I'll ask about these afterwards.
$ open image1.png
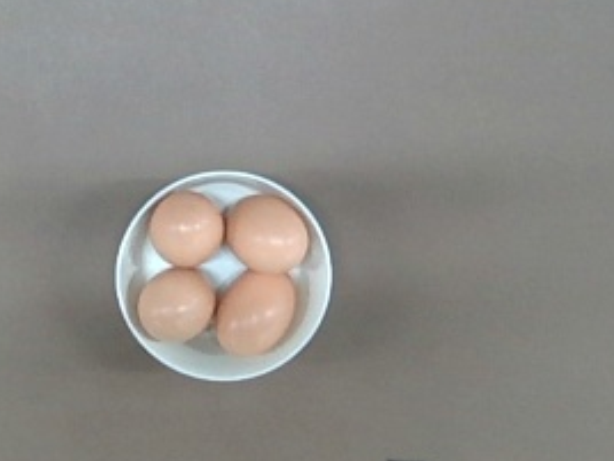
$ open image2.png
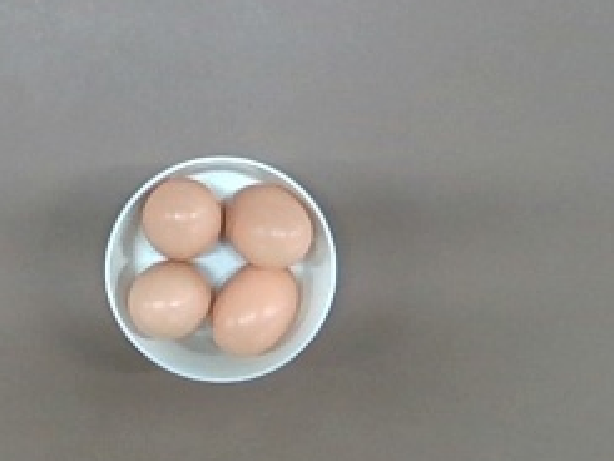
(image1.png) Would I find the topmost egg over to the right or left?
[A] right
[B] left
[B]
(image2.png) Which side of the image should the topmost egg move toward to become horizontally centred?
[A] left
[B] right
[B]
